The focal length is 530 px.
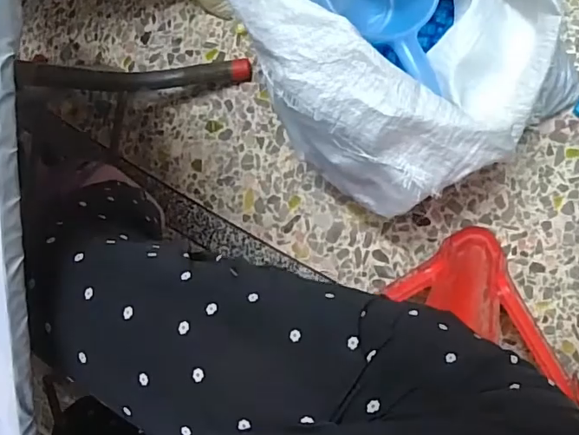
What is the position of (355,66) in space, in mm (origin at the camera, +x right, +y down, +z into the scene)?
(56, -143, 494)

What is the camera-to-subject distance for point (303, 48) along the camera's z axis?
0.502 m

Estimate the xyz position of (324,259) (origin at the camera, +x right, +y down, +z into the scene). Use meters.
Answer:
(0.056, 0.067, 0.850)

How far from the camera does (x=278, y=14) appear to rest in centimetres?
50.5

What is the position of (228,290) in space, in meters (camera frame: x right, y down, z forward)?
(-0.041, 0.046, 0.350)

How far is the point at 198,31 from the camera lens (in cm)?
90.7

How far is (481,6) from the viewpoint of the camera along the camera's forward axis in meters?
0.561

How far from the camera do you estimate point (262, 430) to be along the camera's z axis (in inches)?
11.59

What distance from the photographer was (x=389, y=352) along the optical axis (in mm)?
304

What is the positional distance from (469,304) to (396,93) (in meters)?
0.248

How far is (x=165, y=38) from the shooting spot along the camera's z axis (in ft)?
3.053

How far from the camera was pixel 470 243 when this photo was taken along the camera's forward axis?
740 mm

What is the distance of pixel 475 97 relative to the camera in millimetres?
592
